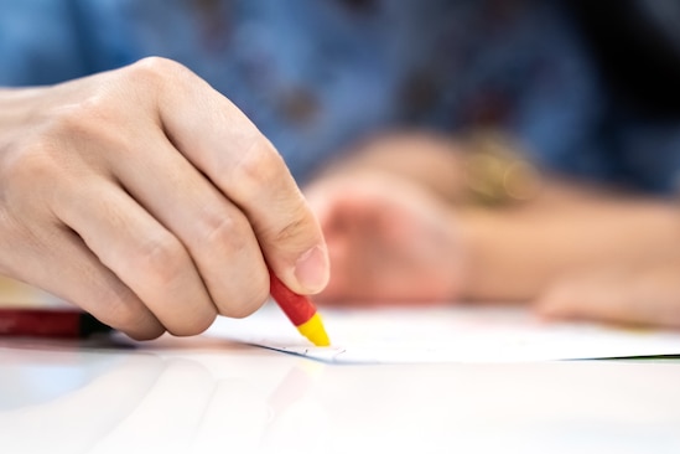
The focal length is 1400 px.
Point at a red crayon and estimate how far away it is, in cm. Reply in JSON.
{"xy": [299, 311], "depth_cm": 40.7}
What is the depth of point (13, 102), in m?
0.409
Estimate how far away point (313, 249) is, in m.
0.400
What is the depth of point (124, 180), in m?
0.386
